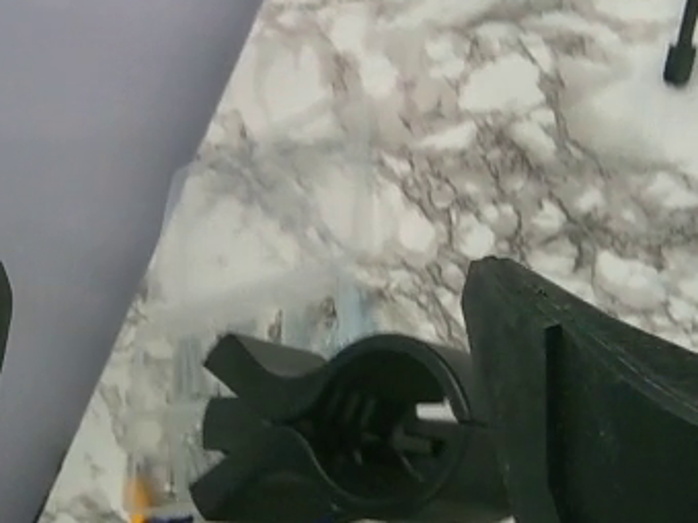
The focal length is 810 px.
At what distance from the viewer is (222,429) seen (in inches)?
9.41

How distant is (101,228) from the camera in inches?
27.00

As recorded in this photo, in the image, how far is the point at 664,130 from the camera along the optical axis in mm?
425

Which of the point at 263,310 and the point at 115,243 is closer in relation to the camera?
the point at 263,310

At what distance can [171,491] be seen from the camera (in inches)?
22.68

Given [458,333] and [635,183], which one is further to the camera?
[458,333]

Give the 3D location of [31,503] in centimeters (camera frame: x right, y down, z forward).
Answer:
(-28.6, 21.8, 72.3)

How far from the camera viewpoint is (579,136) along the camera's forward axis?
0.454 meters

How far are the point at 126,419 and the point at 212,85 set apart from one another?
11.84 inches

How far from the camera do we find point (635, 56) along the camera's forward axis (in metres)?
0.444

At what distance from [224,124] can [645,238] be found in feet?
1.201

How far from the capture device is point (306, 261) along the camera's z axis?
0.560m

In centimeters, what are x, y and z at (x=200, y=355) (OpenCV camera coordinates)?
(-11.1, 6.9, 59.8)

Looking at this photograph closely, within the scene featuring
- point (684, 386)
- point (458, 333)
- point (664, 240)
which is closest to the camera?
point (684, 386)

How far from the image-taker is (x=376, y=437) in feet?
0.712

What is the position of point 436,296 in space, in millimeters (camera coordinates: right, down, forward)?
(50, 20, 488)

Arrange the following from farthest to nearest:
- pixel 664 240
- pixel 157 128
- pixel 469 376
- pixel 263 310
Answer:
pixel 157 128 > pixel 263 310 > pixel 664 240 > pixel 469 376

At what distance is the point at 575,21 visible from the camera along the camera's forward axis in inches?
18.68

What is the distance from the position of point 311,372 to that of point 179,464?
1.299 ft

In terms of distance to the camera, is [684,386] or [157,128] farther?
[157,128]

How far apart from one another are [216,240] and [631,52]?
0.331 metres

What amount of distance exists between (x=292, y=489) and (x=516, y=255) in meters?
0.275

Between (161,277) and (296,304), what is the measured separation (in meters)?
0.162
